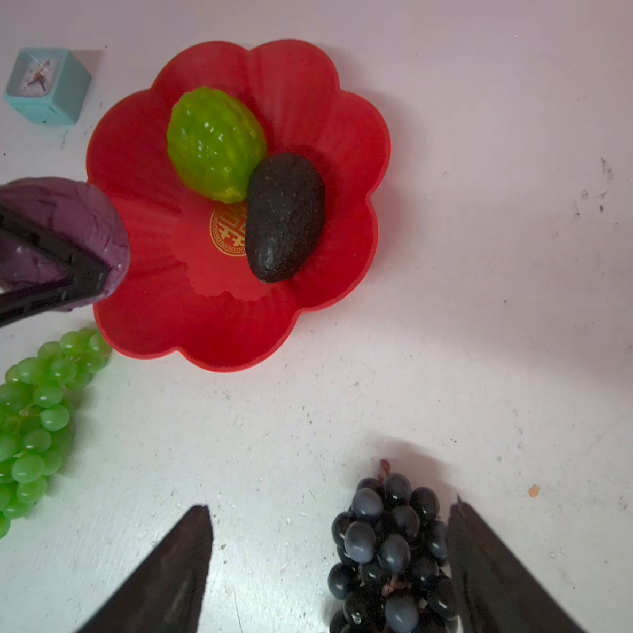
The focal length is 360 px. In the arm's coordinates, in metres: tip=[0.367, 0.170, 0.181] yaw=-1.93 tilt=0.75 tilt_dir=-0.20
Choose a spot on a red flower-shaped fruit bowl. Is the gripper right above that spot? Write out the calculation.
Red flower-shaped fruit bowl: pixel (191, 303)
Where the gripper would land: (372, 463)
Offset right in the picture ≈ -0.145 m
Offset up in the picture ≈ 0.114 m
Picture right, in the arm's axes = (cos(yaw), sin(yaw)) = (cos(-1.93), sin(-1.93)) = (-0.352, -0.936)
Picture up, in the arm's axes = (-sin(yaw), cos(yaw)) = (0.936, -0.352)
Move = offset right * picture right + offset up * picture up = -0.145 * (-0.352, -0.936) + 0.114 * (0.936, -0.352) = (0.158, 0.096) m
New position = tip + move = (0.367, 0.170) + (0.158, 0.096) = (0.525, 0.266) m
Length of the move = sqrt(0.158^2 + 0.096^2) = 0.185 m
Lined up (within 0.02 m)? 0.185 >= 0.02, so no
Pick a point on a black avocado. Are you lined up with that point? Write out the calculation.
Black avocado: pixel (287, 185)
Where the gripper would land: (372, 463)
Offset right in the picture ≈ -0.052 m
Offset up in the picture ≈ 0.175 m
Picture right, in the arm's axes = (cos(yaw), sin(yaw)) = (cos(-1.93), sin(-1.93)) = (-0.352, -0.936)
Picture up, in the arm's axes = (-sin(yaw), cos(yaw)) = (0.936, -0.352)
Move = offset right * picture right + offset up * picture up = -0.052 * (-0.352, -0.936) + 0.175 * (0.936, -0.352) = (0.182, -0.013) m
New position = tip + move = (0.367, 0.170) + (0.182, -0.013) = (0.549, 0.157) m
Length of the move = sqrt(0.182^2 + (-0.013)^2) = 0.182 m
Lined up (within 0.02 m)? 0.182 >= 0.02, so no
